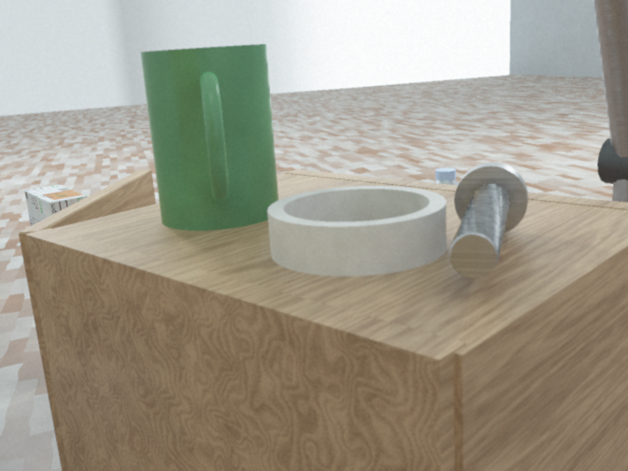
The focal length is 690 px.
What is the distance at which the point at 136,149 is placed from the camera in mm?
2386

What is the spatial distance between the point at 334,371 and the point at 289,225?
3.40 inches

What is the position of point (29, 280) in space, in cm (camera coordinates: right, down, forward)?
(-18.9, 3.0, 45.6)

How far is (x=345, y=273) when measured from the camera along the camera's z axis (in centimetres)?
31.9

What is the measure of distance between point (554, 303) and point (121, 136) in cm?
273.3

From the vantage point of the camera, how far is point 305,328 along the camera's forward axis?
10.71 inches

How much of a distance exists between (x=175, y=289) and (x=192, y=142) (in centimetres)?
11.0

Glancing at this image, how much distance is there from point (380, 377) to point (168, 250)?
0.570 ft

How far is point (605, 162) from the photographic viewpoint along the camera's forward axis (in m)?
0.922

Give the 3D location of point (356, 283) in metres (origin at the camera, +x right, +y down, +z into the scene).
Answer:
(0.019, 0.022, 0.309)

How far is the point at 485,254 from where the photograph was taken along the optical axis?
273 millimetres

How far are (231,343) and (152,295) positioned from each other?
0.061m

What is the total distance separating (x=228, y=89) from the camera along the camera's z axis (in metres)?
0.401

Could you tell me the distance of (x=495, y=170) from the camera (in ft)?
1.179

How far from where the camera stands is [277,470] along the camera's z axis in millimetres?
308

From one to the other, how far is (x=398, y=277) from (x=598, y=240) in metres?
0.113

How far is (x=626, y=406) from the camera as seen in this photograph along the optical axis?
37.1cm

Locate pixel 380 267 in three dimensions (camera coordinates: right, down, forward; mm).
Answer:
(31, 15, 318)
